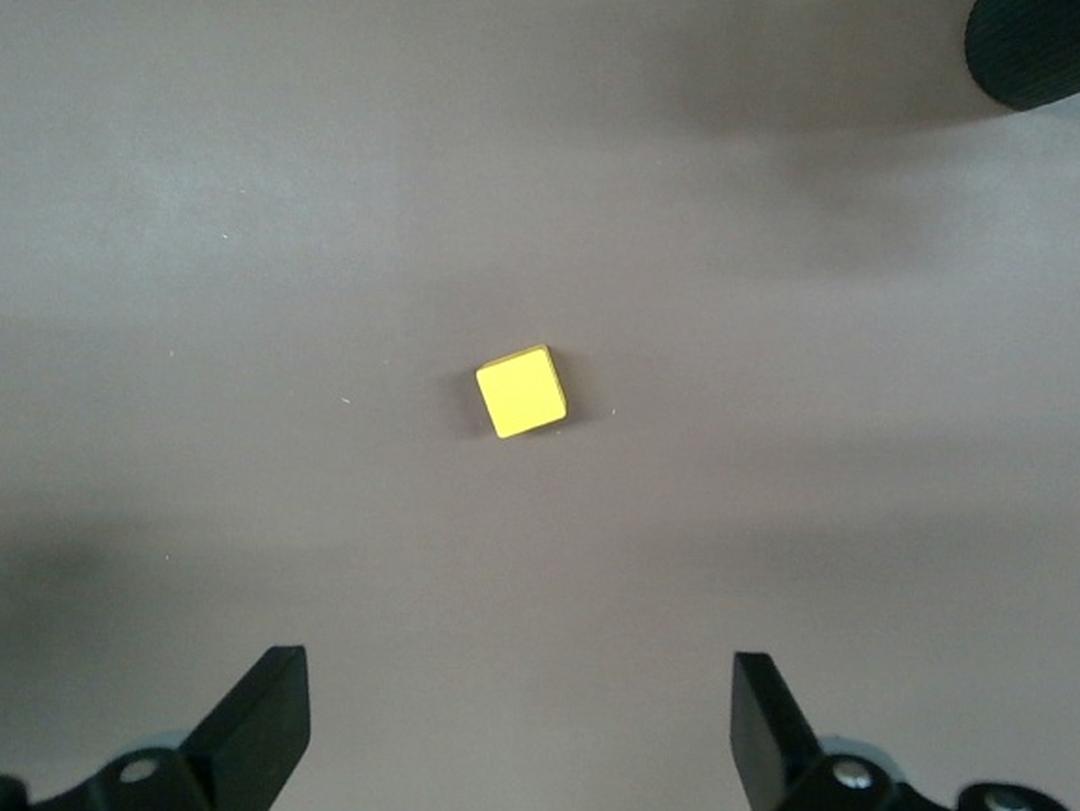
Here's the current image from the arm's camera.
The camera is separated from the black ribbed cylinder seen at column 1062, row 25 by 40.9 centimeters.
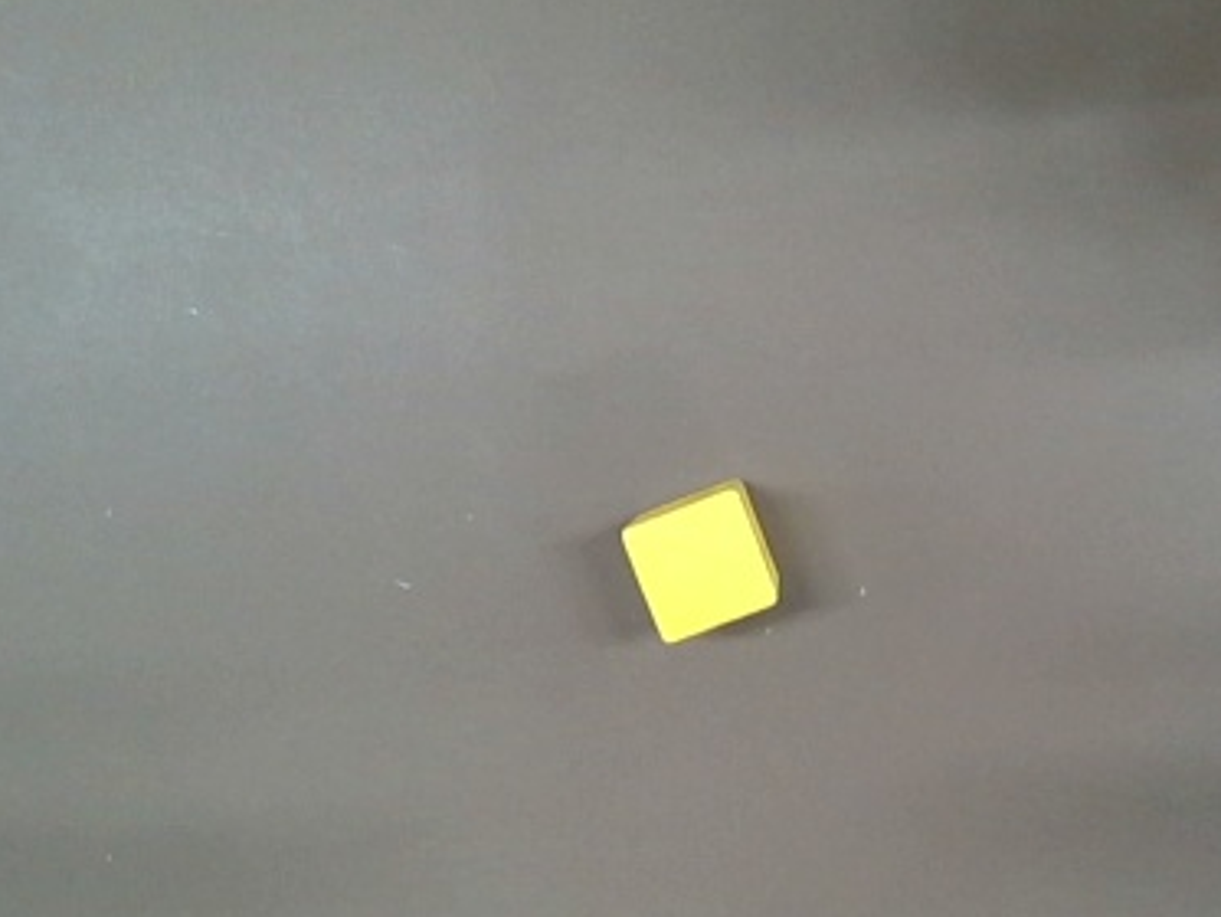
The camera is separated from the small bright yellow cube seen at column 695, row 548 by 49.3 centimeters.
